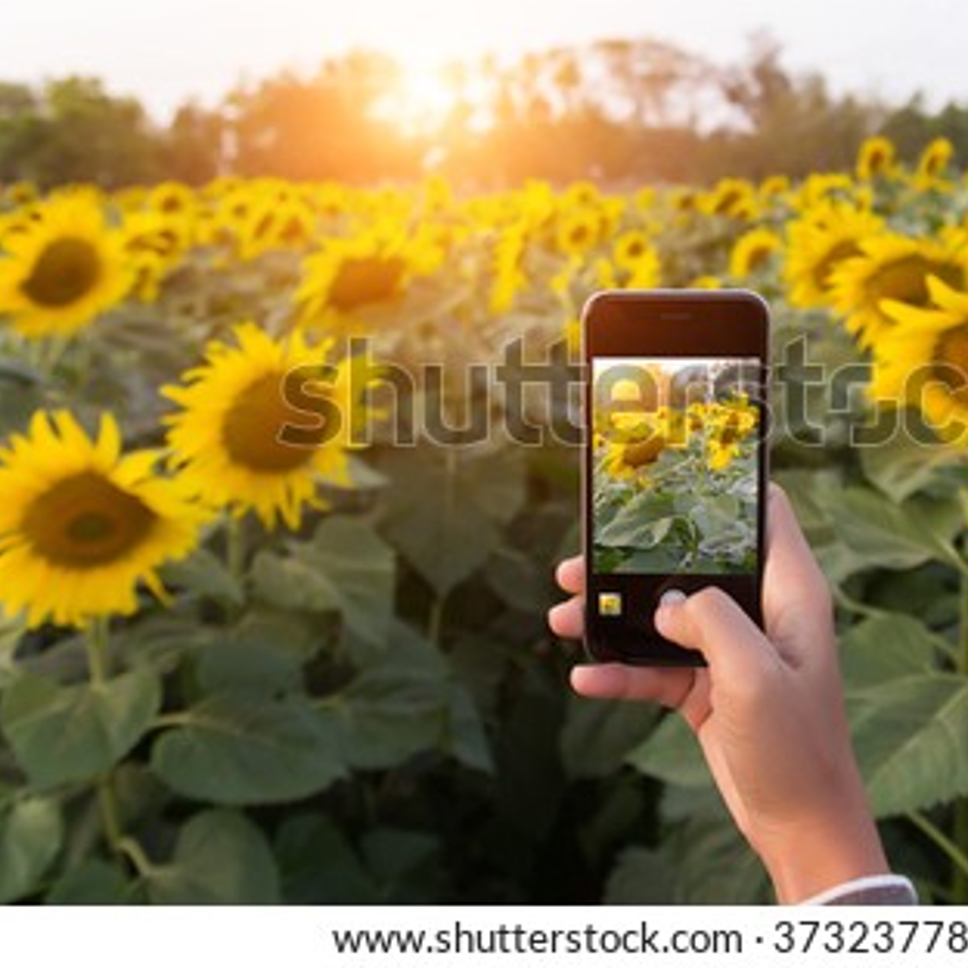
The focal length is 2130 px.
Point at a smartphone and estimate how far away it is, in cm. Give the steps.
Position in the image: (671, 460)
Edge pixels: (653, 662), (687, 293)
Span in pixels = √((687 − 653)² + (662 − 293)²) = 371 px
Actual span ≈ 13.6 cm
Depth = focal length × actual span ÷ span in pixels = 2130 × 13.6 ÷ 371 = 78.1 cm
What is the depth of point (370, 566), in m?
1.12
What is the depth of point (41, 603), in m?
0.97
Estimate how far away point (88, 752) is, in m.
0.96
